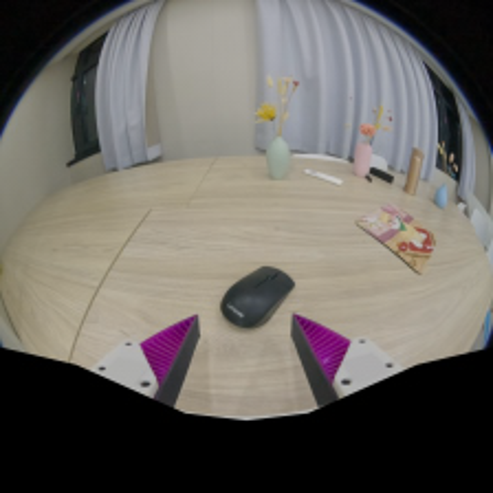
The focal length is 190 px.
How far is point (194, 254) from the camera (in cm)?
32.3
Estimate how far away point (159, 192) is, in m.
0.54
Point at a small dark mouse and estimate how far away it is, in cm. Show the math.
Position in the image: (249, 304)
Opposite edges: (239, 279), (272, 312)
Size in the image = √((272 - 239)² + (312 - 279)²) = 47 px
Physical size ≈ 5.7 cm
Depth = focal length × physical size / size in the image = 190 × 5.7 / 47 = 23.0 cm
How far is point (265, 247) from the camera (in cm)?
33.3
